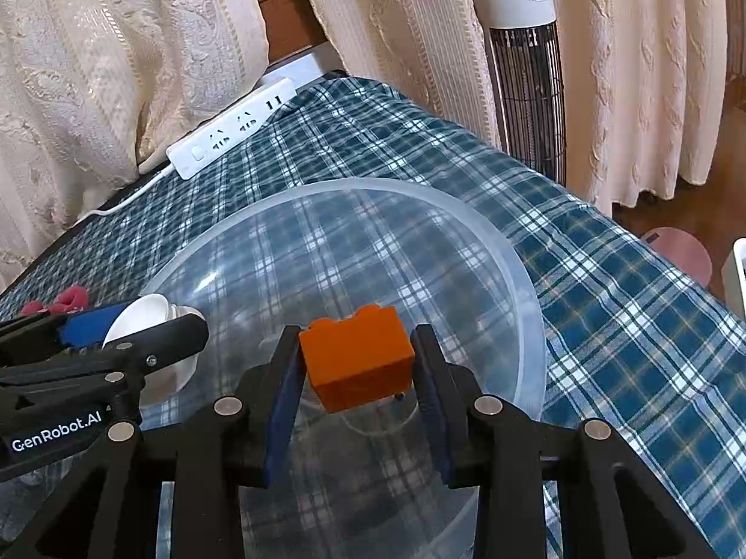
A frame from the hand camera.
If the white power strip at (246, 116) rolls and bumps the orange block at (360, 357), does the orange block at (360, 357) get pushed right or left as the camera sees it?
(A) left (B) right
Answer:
(B) right
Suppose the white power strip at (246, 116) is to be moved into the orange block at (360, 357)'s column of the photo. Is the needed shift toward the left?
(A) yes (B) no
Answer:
(B) no
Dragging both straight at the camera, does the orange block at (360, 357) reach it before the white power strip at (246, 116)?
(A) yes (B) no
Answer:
(A) yes
